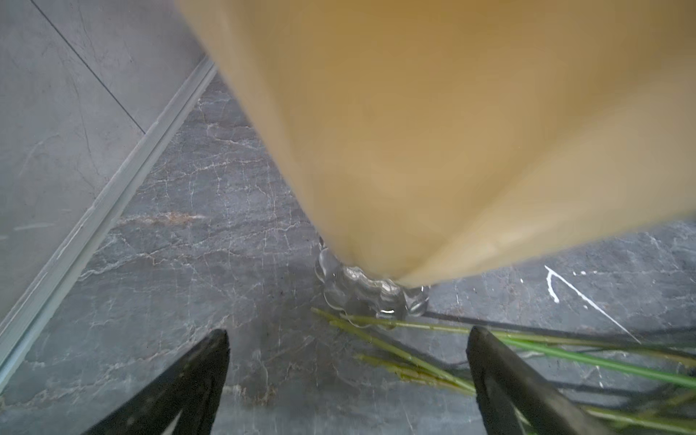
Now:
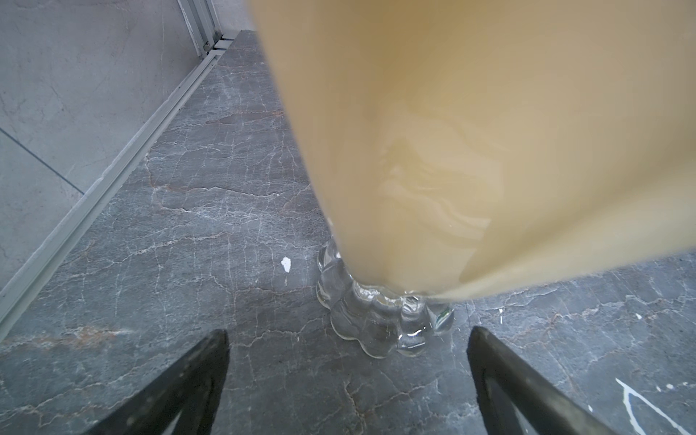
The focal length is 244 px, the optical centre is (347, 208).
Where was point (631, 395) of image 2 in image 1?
[553, 275]
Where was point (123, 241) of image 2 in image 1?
[190, 160]
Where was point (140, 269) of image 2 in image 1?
[205, 178]
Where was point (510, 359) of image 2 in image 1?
on the gripper
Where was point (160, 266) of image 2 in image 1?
[219, 177]
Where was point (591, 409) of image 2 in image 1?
[521, 280]
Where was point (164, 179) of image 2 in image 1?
[214, 117]
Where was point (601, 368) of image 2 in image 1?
[535, 259]
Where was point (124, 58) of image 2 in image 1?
[173, 17]
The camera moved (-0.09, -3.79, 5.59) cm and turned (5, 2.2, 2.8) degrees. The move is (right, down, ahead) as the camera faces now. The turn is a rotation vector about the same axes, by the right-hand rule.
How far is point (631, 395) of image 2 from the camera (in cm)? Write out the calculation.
Same point in image 1: (553, 275)
Lens distortion: small, but non-square pixels can throw off triangulation
Depth by eye ≈ 13.2 cm
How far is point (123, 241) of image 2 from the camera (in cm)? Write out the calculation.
Same point in image 1: (190, 160)
Lens distortion: small
Without the rotation = (190, 160) rotated by (-5, -2.2, -2.8) degrees = (177, 189)
Shift in x = 177 − 123 = 54 px
Pixels from centre = 177 − 347 = -170 px
Depth = (focal length × move right − pixels from centre × move ahead) / shift = (244 × (-0.09) − (-170) × 5.59) / 54 = (-21.96 − (-950.3)) / 54 = 928.34 / 54 = 17.2 cm
